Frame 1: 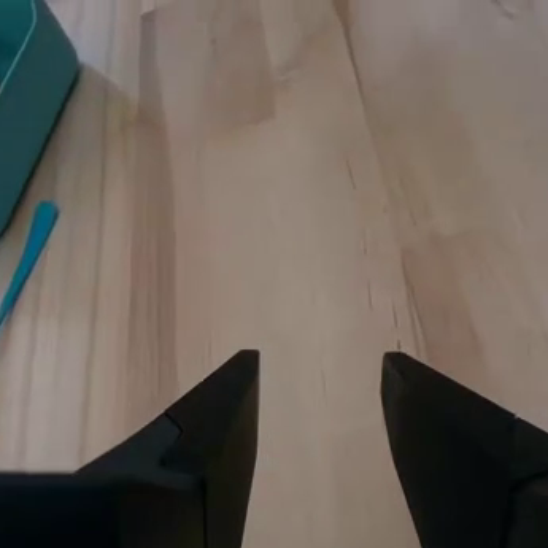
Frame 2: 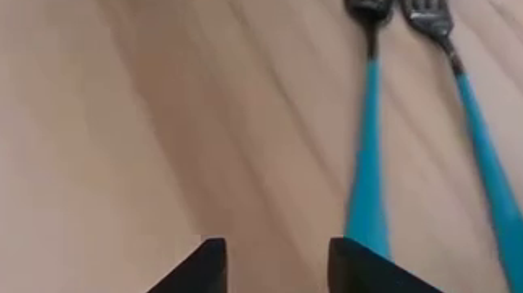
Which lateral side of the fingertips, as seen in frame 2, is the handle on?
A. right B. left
A
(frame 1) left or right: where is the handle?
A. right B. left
B
